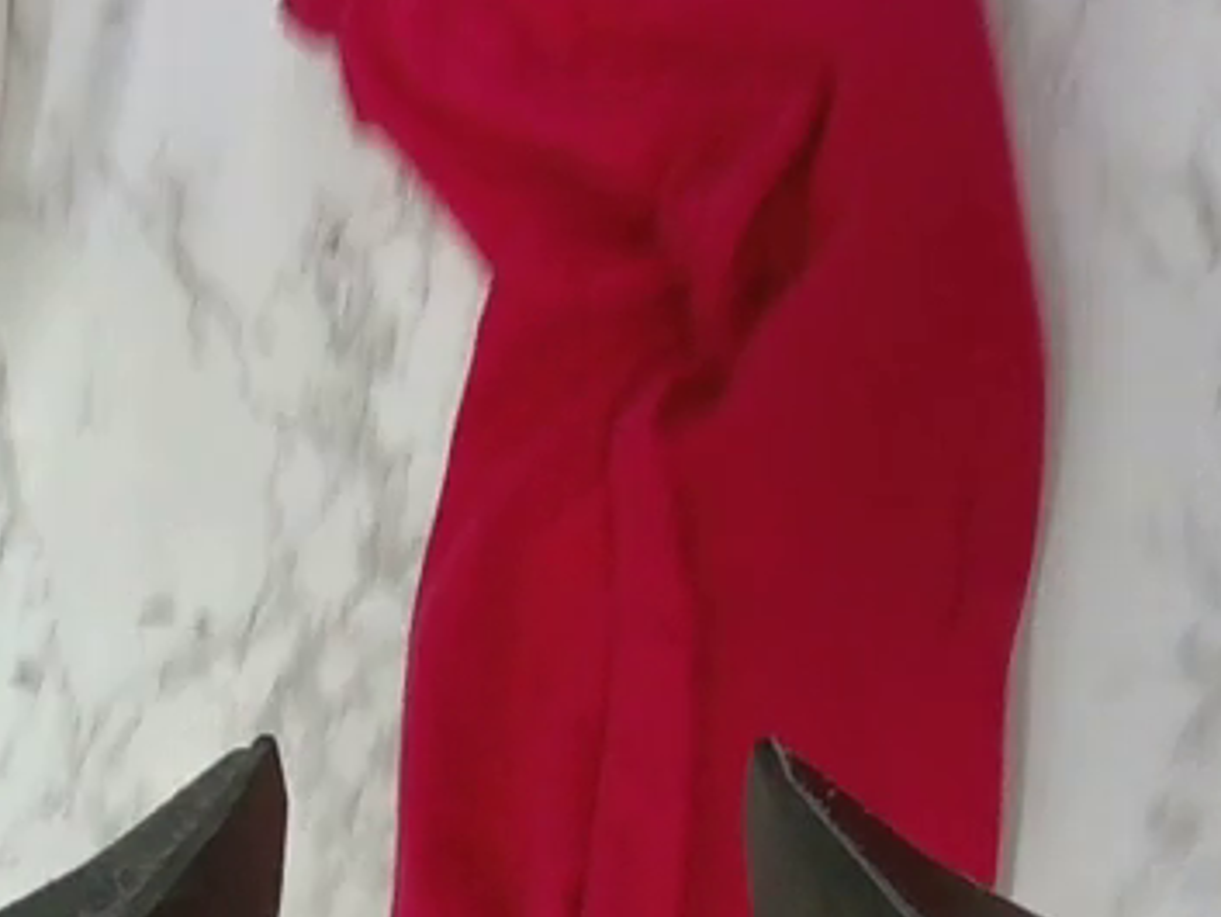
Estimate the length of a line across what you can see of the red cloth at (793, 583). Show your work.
Physical size ≈ 17.1 cm
Opposite edges: (420, 608), (1024, 569)
Apparent size = √((1024 - 420)² + (608 - 569)²) = 605 px
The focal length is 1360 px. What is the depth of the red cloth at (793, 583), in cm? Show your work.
Depth = focal length × physical size / apparent size = 1360 × 17.1 / 605 = 38.4 cm
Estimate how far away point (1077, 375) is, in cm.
34.3
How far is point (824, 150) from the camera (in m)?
0.34
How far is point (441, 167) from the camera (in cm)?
40.9
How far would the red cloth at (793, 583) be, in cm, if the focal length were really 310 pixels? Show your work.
Depth = focal length × physical size / apparent size = 310 × 17.1 / 605 = 8.8 cm
